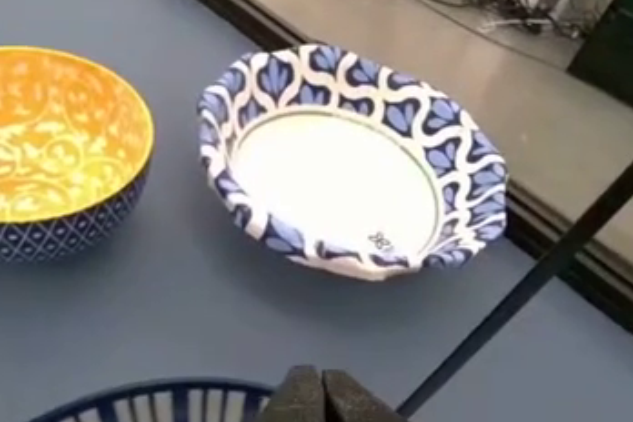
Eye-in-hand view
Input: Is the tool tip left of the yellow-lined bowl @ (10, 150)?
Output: No.
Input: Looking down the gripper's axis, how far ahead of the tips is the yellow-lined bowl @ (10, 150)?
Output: Around 227 mm forward.
